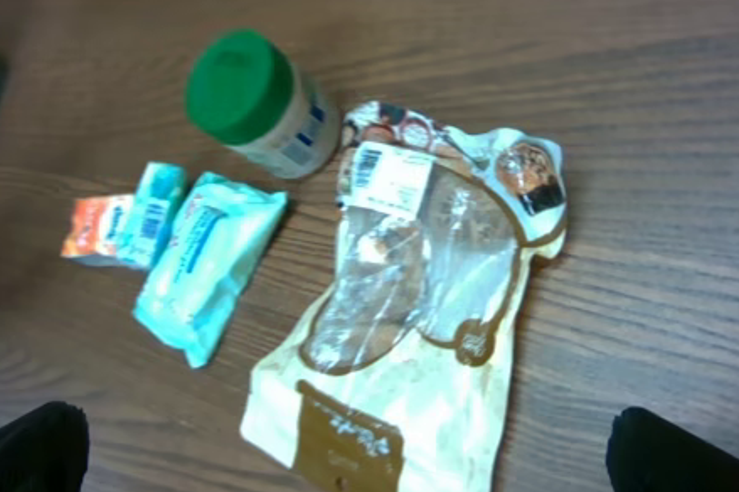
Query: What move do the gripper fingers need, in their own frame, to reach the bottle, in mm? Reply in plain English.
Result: 52 millimeters to the left, 8 millimeters up and 233 millimeters forward from the fingertips.
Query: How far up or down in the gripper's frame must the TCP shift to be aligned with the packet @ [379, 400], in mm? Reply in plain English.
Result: The up/down move of the end effector in its own frame that lines it up with the packet @ [379, 400] is 121 millimeters down.
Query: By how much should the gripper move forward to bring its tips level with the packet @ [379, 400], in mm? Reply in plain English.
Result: Roughly 144 millimeters.
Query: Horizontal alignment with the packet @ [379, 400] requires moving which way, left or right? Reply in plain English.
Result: Right, judging by the image.
